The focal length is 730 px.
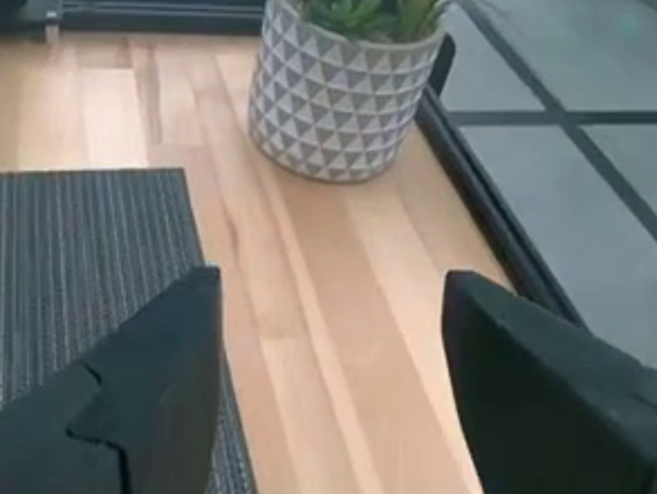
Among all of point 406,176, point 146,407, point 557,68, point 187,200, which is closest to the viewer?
point 146,407

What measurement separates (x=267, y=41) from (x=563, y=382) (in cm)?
46.8

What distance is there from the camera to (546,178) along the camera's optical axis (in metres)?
2.112

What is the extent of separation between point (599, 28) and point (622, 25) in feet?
0.431

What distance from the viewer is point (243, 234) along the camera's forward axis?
49.7 centimetres

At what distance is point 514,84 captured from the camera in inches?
96.75

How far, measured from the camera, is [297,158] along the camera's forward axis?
0.541 metres

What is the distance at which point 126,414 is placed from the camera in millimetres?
65

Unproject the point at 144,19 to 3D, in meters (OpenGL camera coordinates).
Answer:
(-0.168, 0.207, -0.633)

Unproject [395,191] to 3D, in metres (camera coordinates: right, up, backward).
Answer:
(0.050, 0.043, -0.567)

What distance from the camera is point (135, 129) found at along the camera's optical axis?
54.5 cm

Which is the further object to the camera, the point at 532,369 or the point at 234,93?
the point at 234,93

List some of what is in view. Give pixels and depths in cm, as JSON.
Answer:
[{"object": "mat", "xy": [28, 275], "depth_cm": 42.9}]

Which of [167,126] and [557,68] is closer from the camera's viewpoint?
[167,126]

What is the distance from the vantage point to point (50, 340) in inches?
15.80

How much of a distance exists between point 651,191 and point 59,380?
2333 mm

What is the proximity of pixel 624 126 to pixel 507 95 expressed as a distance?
0.391m

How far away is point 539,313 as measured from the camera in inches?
3.60
